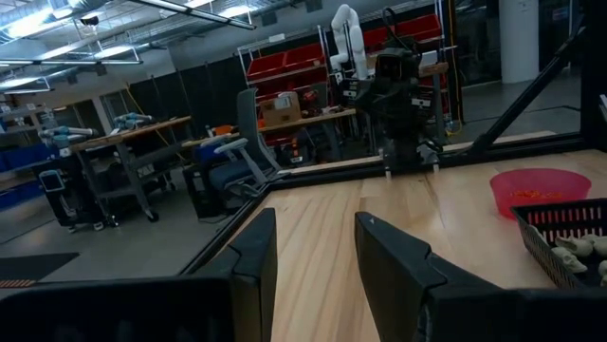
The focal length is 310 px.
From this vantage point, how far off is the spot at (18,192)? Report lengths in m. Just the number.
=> 3.754
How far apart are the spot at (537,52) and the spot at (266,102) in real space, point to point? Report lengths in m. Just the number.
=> 4.088
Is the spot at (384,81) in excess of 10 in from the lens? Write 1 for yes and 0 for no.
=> 1
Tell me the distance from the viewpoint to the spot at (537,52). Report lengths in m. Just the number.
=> 4.281
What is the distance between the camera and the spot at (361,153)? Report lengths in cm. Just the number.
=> 331.0
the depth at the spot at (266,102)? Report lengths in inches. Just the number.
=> 105.3
